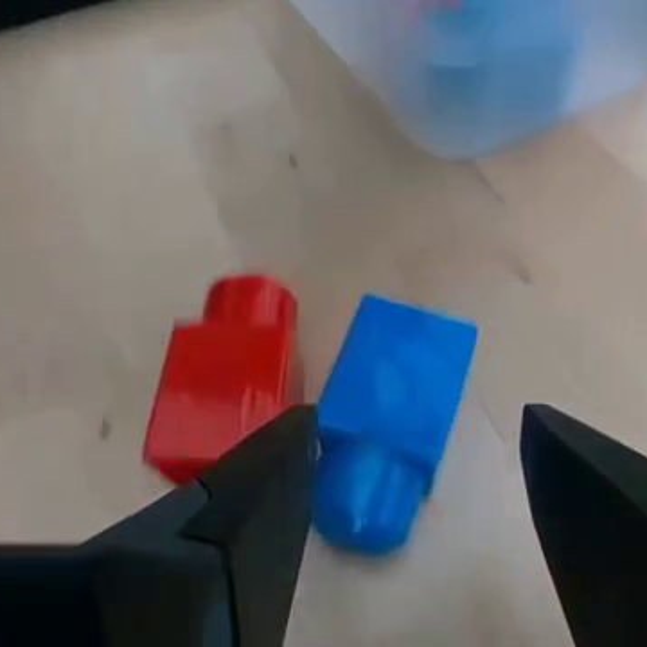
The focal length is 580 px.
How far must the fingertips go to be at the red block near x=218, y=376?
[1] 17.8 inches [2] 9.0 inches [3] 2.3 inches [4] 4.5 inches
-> 3
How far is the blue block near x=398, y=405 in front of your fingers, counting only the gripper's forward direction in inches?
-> 1.0 inches
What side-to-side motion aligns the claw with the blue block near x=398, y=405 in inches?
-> Left 0.1 inches
